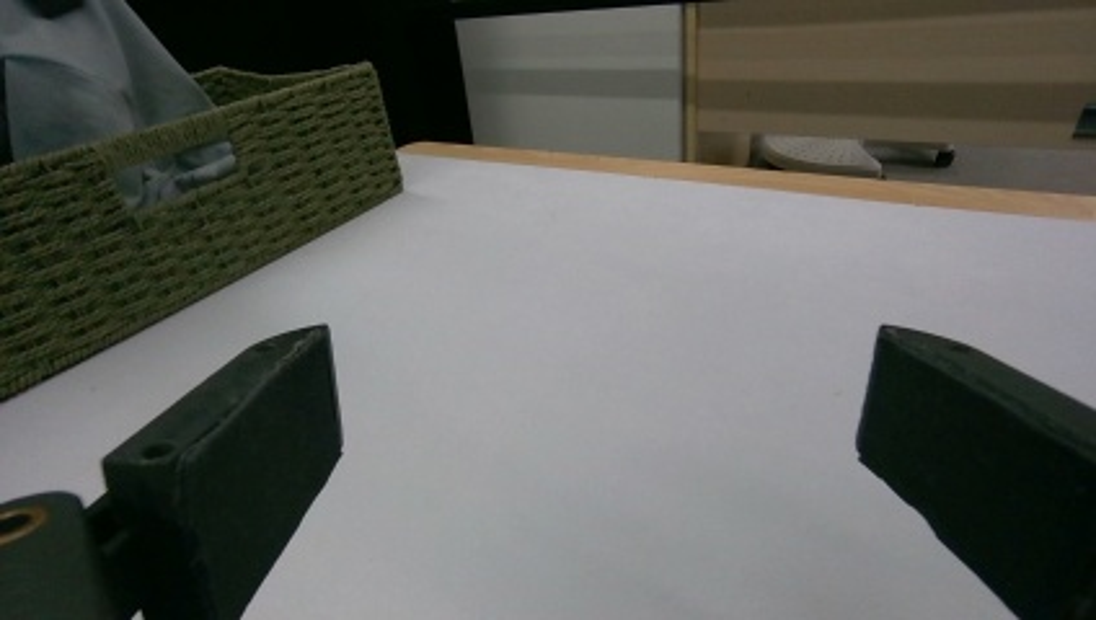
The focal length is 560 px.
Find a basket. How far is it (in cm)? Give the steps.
Location: (107, 264)
Endpoints: (136, 133), (213, 288)
Apparent size = sqrt((213 - 136)^2 + (288 - 133)^2) = 173 px
True size: about 11.4 cm
Distance from the camera = focal length * true size / apparent size = 560 * 11.4 / 173 = 36.9 cm
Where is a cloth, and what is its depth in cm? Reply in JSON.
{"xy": [96, 83], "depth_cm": 36.7}
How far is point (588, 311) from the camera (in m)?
0.337
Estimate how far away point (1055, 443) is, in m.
0.064
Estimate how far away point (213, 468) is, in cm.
6.2
